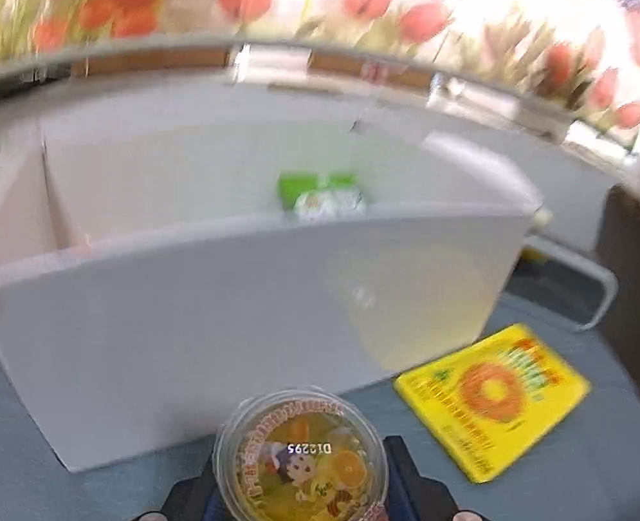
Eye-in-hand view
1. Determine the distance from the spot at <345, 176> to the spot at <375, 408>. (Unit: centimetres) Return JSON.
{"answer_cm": 23.7}
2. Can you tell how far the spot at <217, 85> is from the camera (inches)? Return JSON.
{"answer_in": 17.7}
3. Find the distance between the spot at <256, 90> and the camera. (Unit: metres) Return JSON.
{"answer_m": 0.459}
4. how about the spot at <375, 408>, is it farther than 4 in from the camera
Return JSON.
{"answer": true}
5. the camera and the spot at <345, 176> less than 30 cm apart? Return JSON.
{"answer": false}
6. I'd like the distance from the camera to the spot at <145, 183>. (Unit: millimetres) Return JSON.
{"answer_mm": 295}
